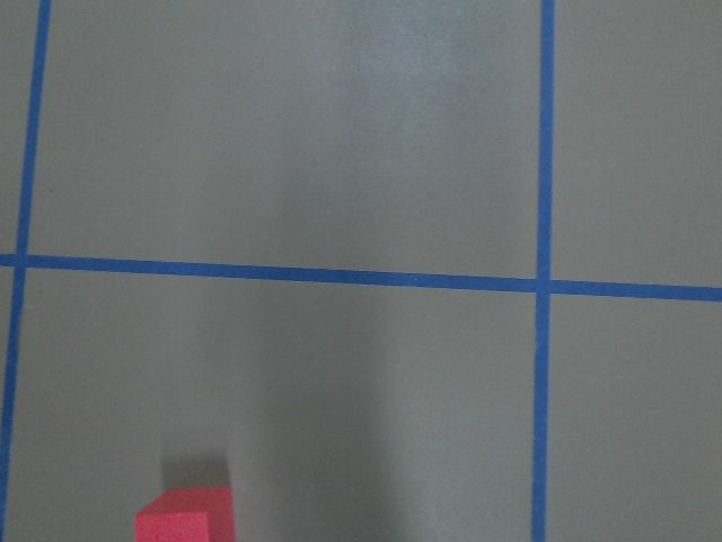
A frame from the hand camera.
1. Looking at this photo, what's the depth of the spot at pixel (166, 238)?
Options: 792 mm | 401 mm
401 mm
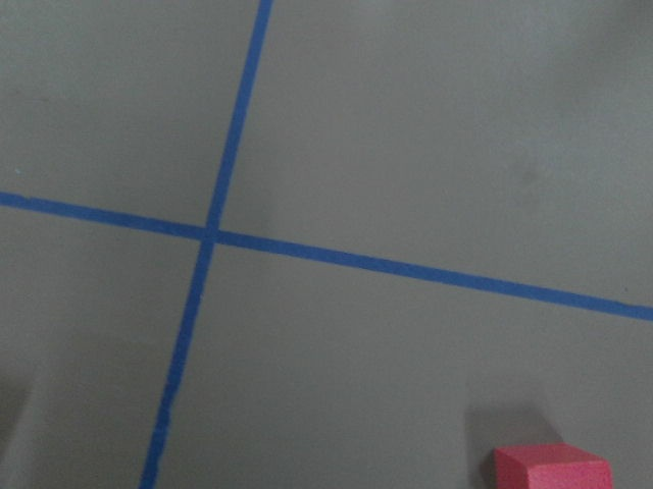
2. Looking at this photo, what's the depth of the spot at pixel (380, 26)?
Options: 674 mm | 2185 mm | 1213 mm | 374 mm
374 mm
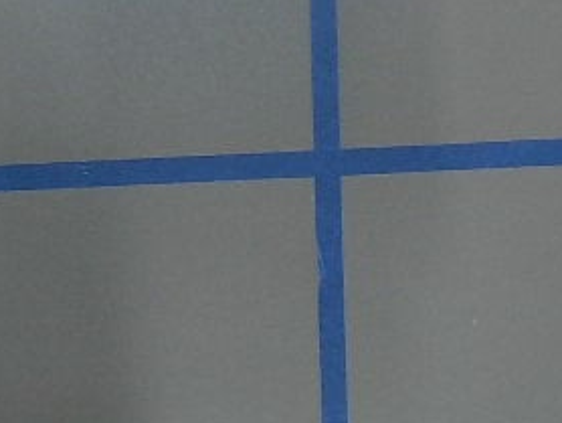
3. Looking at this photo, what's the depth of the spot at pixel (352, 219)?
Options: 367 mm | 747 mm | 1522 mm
367 mm
